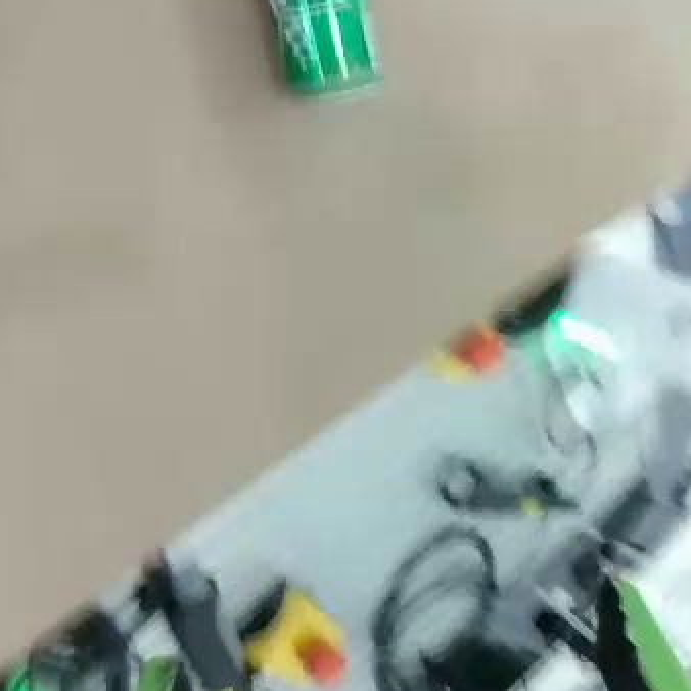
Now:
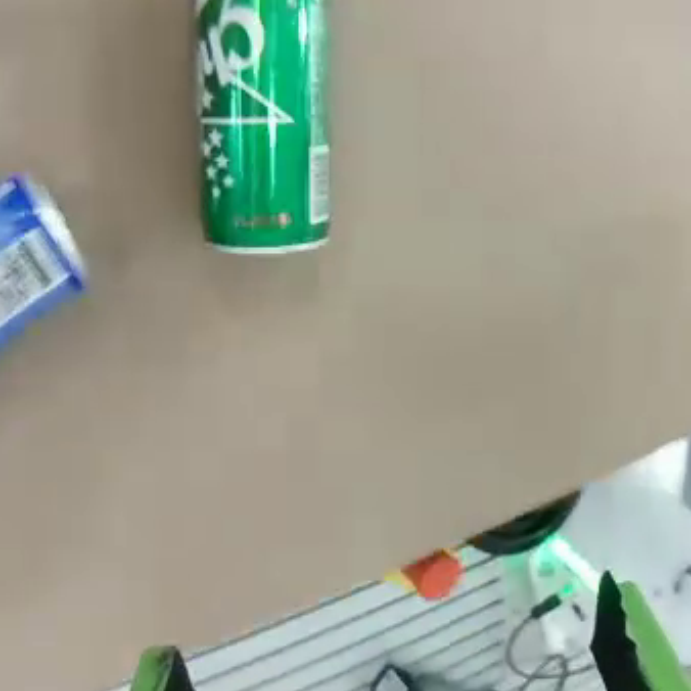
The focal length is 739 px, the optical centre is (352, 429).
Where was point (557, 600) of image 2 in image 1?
[576, 373]
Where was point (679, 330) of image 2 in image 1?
[624, 117]
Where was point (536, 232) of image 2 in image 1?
[506, 56]
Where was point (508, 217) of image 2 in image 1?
[484, 49]
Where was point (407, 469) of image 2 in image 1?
[453, 250]
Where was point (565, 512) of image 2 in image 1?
[565, 290]
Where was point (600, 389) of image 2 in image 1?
[576, 170]
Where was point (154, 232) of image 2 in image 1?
[252, 96]
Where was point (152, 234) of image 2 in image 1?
[250, 98]
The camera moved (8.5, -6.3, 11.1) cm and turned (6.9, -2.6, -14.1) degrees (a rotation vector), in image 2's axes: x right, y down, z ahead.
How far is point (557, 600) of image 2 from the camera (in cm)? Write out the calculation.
Same point in image 1: (576, 373)
Lens distortion: too large to triangulate
Depth ≈ 66.0 cm
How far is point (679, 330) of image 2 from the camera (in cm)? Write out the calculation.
Same point in image 1: (624, 117)
Lens distortion: too large to triangulate
Depth ≈ 46.3 cm
